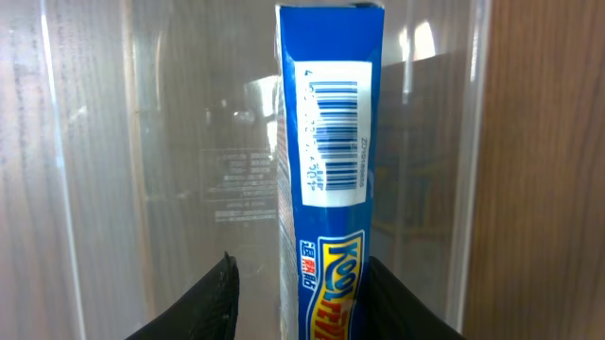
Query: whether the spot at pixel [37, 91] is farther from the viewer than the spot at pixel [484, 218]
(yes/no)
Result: No
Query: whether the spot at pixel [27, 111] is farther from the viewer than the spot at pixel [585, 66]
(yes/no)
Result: No
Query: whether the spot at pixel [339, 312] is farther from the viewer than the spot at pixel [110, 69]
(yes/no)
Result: No
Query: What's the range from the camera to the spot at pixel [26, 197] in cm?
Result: About 15.6cm
